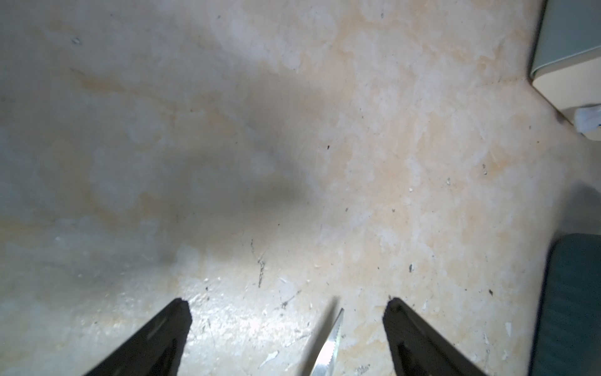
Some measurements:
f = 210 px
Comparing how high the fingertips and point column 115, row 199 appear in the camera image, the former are lower.
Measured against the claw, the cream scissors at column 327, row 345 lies right.
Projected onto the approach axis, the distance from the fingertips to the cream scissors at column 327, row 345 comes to 2.5 cm.
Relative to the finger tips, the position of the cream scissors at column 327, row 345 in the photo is lower.
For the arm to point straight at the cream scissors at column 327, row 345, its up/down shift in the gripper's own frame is 7.5 cm down.
